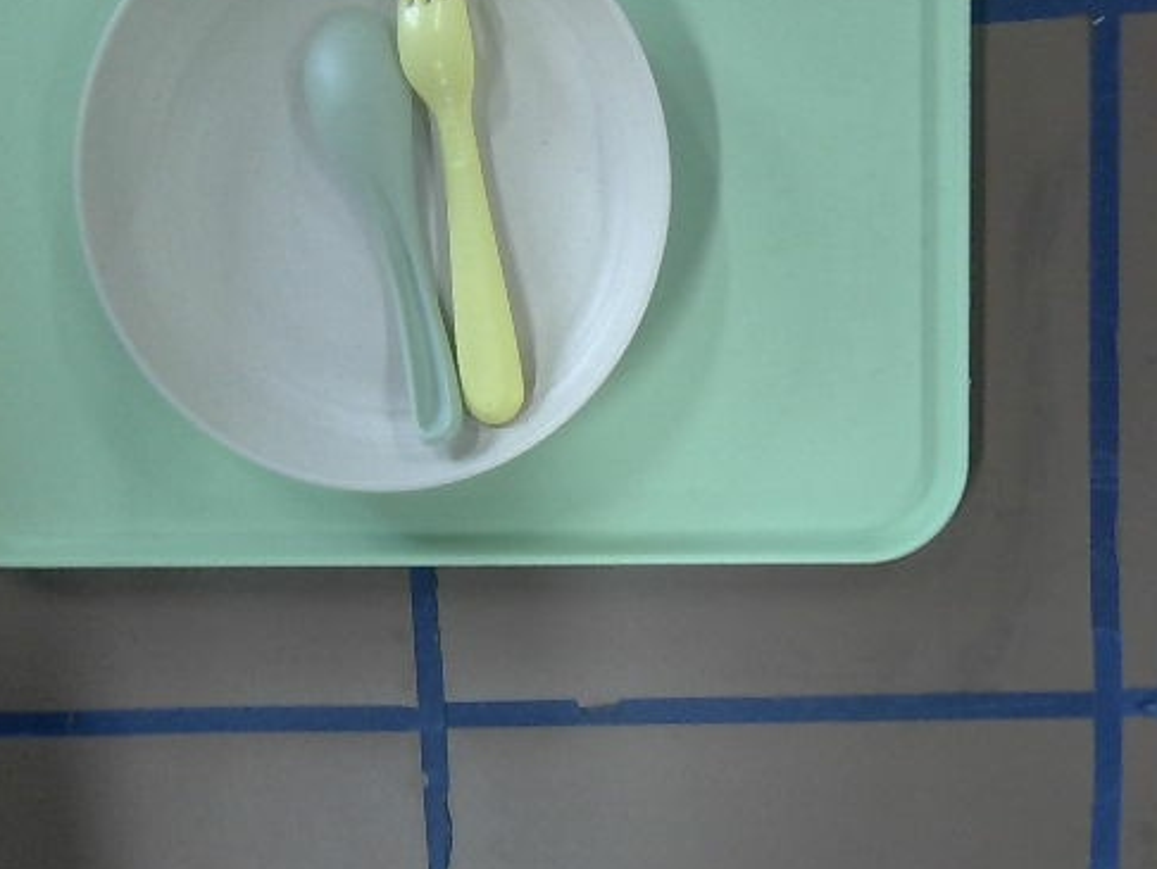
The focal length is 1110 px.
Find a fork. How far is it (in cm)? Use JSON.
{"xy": [448, 89], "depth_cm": 36.3}
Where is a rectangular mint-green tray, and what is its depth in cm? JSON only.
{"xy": [777, 422], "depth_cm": 38.5}
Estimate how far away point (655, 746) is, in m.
0.41
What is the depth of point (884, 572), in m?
0.39
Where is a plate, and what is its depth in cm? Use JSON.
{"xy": [232, 267], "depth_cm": 38.6}
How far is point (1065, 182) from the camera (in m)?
0.37
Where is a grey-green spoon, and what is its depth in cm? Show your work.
Location: (358, 101)
Edge pixels: (332, 12), (457, 430)
Size in the image = sqrt((457 - 332)^2 + (430 - 12)^2) = 436 px
Physical size: about 14.5 cm
Distance from the camera = focal length * physical size / size in the image = 1110 * 14.5 / 436 = 36.9 cm
